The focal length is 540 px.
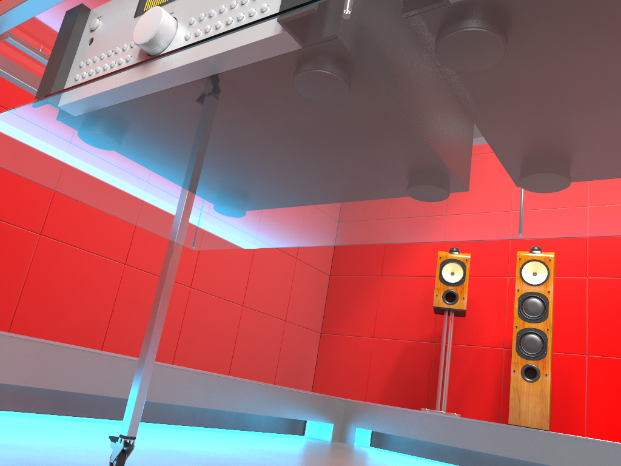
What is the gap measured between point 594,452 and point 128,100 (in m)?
2.69

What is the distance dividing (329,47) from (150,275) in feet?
9.43

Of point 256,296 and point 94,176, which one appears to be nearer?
point 94,176

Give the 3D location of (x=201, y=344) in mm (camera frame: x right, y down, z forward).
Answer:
(-695, 706, 3412)

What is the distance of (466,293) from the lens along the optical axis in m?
3.37

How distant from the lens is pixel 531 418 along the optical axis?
114 inches

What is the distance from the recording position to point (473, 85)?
45 centimetres

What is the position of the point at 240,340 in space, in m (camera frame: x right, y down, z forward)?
(-0.48, 0.74, 3.71)

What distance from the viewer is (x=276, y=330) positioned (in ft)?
13.2

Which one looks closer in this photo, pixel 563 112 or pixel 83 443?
pixel 563 112

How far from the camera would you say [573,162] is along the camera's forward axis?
21.6 inches

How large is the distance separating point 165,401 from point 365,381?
2.23 m

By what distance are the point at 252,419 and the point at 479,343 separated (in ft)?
5.65

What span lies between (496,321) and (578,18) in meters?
3.61

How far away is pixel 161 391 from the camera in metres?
2.17

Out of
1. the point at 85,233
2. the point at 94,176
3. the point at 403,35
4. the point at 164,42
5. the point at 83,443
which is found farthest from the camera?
the point at 85,233

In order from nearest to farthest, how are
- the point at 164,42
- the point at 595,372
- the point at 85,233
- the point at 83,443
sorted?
the point at 164,42 → the point at 83,443 → the point at 85,233 → the point at 595,372

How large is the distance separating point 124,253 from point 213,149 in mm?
2499

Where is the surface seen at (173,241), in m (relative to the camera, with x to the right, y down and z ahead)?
(-0.31, 0.02, 1.22)

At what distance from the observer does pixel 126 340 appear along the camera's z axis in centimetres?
297

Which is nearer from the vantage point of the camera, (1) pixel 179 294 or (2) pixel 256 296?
(1) pixel 179 294

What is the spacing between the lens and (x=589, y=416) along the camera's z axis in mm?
3222

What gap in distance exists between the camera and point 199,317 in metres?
3.41
